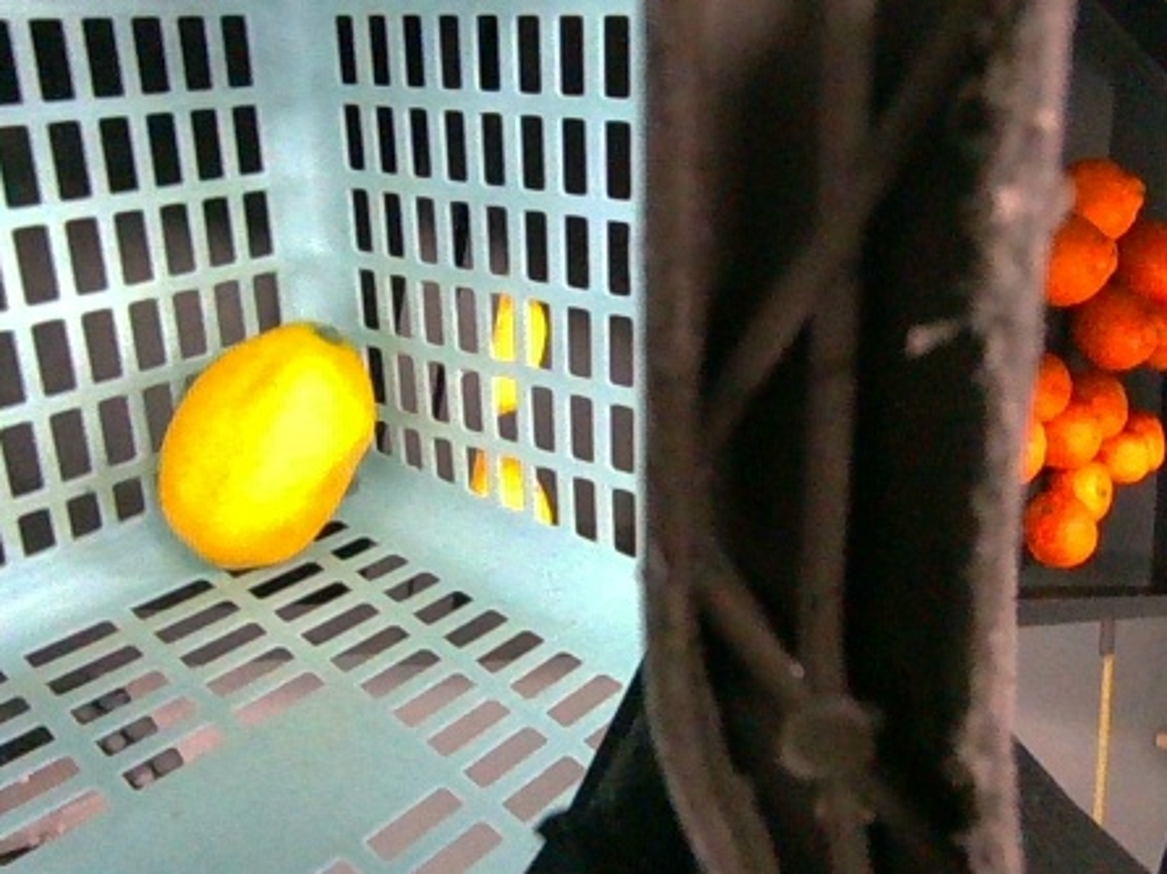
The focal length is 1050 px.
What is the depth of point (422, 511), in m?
0.348
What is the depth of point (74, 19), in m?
0.279
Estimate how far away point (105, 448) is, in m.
0.308
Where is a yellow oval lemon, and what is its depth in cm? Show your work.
Location: (268, 446)
Edges: (201, 558), (326, 333)
Size in the image = √((326 − 201)² + (558 − 333)²) = 257 px
True size ≈ 7.6 cm
Depth = focal length × true size ÷ size in the image = 1050 × 7.6 ÷ 257 = 31.1 cm
